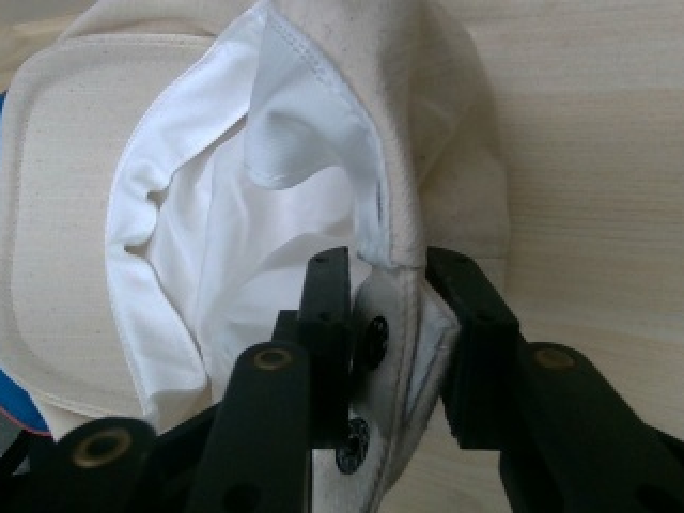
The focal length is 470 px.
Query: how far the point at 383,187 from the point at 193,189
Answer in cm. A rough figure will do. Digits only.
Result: 16
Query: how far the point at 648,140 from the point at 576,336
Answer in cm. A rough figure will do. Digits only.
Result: 7
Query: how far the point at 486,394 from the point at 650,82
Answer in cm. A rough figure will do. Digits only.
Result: 13
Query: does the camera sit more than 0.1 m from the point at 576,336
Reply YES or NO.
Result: YES
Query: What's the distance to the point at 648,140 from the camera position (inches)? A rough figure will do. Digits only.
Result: 6
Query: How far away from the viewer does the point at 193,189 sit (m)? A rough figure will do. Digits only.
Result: 0.22
